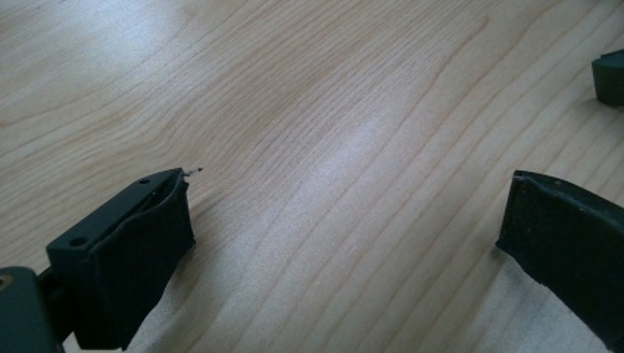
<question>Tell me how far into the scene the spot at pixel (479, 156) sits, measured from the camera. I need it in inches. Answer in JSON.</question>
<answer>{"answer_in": 4.3}</answer>
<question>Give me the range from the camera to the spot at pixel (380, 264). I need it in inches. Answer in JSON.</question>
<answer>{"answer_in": 3.7}</answer>
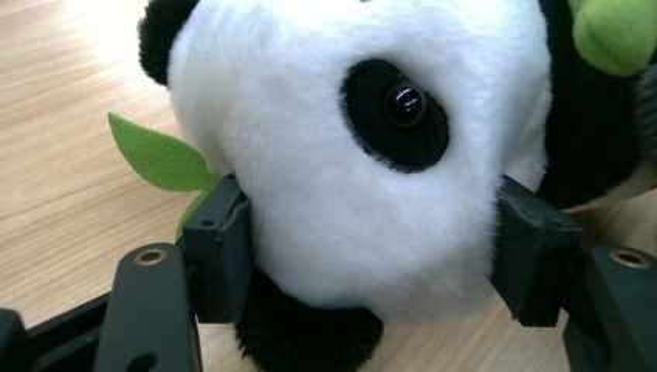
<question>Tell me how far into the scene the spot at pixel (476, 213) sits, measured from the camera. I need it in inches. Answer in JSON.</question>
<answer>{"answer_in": 3.0}</answer>
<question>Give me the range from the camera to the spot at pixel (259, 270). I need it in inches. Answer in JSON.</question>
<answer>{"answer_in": 3.5}</answer>
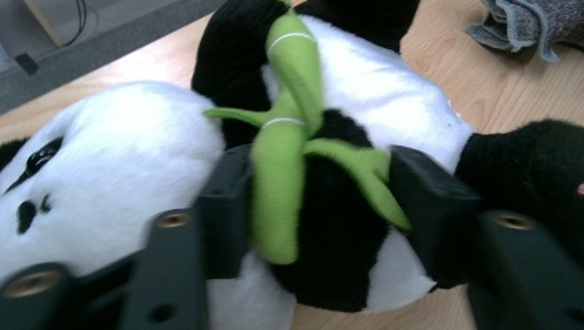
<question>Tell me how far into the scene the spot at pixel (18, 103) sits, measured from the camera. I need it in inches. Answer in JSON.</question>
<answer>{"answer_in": 41.0}</answer>
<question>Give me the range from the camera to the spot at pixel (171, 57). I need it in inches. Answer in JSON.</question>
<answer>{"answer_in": 10.3}</answer>
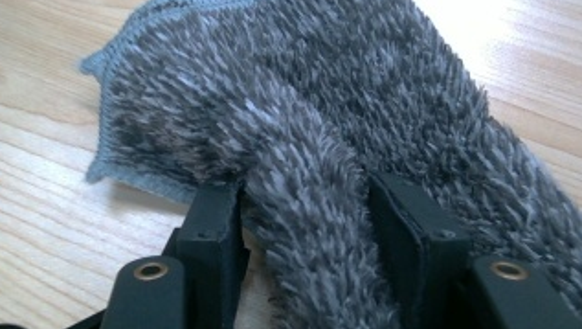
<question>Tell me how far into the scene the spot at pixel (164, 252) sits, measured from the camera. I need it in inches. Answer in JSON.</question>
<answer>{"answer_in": 3.1}</answer>
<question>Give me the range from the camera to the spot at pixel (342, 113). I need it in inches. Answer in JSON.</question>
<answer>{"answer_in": 4.3}</answer>
